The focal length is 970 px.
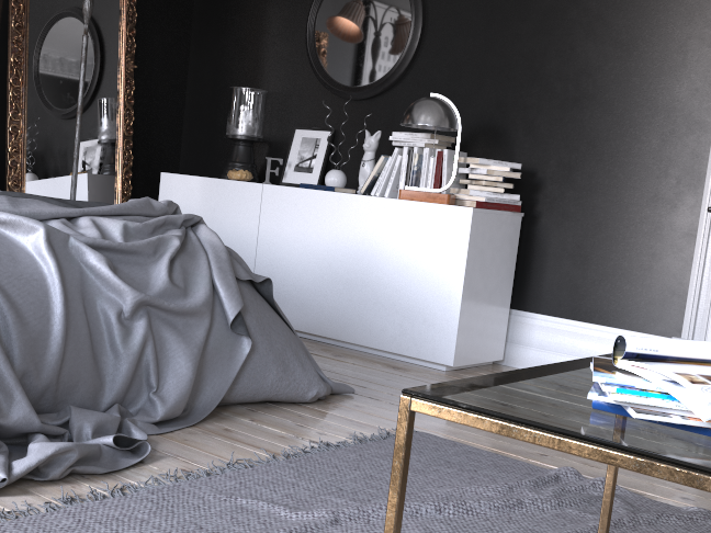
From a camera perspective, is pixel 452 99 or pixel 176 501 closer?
pixel 176 501

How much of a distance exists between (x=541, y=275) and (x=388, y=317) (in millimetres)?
913

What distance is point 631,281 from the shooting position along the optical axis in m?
5.24

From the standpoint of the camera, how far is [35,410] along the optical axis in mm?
3121

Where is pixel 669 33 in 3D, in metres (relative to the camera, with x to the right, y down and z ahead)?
(1.62, -1.20, 5.13)

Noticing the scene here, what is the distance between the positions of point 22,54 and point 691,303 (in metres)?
4.20

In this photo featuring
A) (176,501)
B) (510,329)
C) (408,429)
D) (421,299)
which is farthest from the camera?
(510,329)

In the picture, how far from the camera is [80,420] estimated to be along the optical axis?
10.0 ft

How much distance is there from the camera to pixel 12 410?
2.86 meters

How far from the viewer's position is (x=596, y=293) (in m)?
5.36

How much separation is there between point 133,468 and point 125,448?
9 cm

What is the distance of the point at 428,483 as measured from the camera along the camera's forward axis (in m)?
3.12

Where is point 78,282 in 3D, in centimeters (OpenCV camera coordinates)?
(-96, 6, 335)

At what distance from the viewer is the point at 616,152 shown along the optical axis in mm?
5298

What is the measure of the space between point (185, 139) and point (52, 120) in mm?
1245

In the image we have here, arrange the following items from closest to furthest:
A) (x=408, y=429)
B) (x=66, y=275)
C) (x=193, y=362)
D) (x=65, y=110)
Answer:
(x=408, y=429), (x=66, y=275), (x=193, y=362), (x=65, y=110)

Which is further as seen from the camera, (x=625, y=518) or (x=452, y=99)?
(x=452, y=99)

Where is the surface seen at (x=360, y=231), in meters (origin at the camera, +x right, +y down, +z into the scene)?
(0.03, -0.19, 5.49)

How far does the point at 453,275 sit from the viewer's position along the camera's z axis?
16.8ft

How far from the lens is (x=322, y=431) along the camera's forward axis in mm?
3644

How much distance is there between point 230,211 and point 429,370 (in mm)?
1728

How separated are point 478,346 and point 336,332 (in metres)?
0.83

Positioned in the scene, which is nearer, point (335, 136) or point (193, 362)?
point (193, 362)
